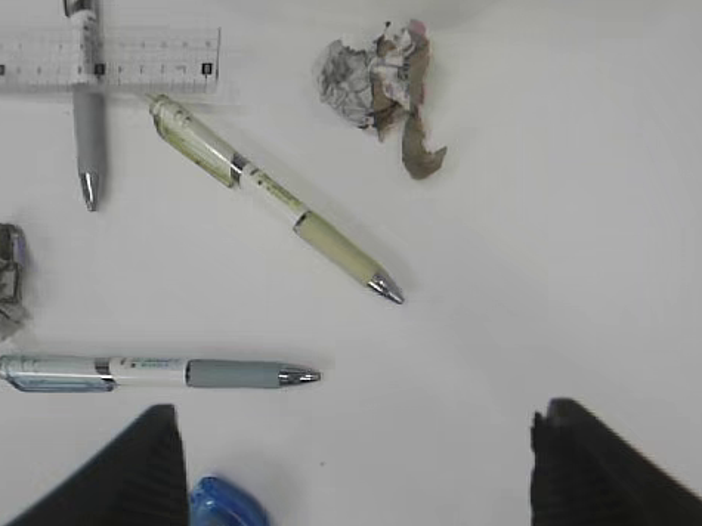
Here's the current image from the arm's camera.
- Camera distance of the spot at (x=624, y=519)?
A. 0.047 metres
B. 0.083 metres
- B.
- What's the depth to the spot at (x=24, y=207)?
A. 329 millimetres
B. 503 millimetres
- A.
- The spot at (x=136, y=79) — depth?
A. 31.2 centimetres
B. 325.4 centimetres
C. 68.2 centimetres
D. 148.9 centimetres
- A.
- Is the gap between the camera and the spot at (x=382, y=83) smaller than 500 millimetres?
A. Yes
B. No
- A.
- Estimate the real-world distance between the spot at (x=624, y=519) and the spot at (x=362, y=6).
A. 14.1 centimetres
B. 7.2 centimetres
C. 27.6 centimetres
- C.
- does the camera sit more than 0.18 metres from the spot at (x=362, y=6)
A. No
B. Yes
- B.
